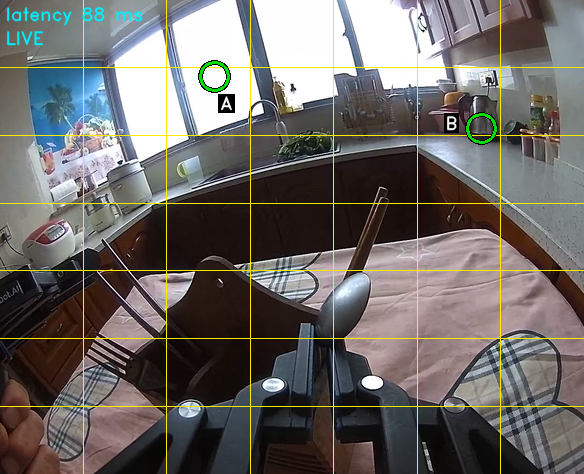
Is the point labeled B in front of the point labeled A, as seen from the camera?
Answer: Yes.
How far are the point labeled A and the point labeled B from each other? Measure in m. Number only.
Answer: 1.819
